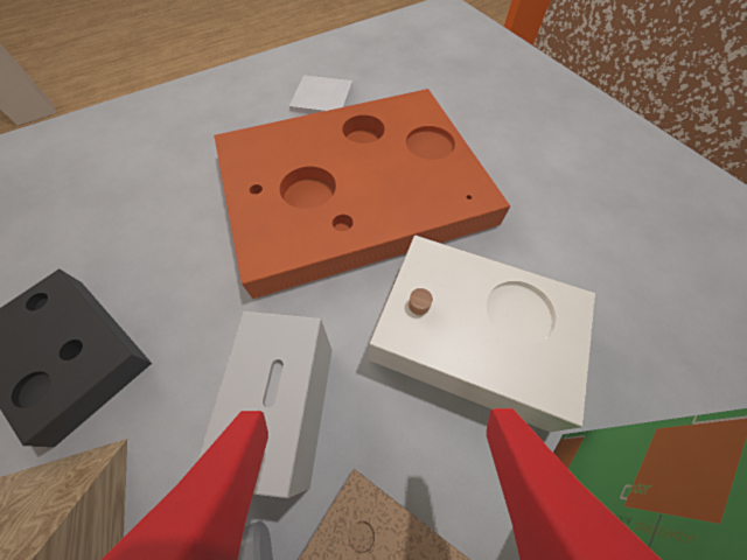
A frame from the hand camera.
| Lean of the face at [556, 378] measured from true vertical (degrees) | 90 |
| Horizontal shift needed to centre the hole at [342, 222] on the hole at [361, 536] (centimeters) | 17.6 |
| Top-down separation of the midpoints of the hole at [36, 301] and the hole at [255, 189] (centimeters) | 14.8 |
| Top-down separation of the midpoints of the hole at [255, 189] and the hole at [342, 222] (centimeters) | 7.1 |
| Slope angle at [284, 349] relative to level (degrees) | 0 |
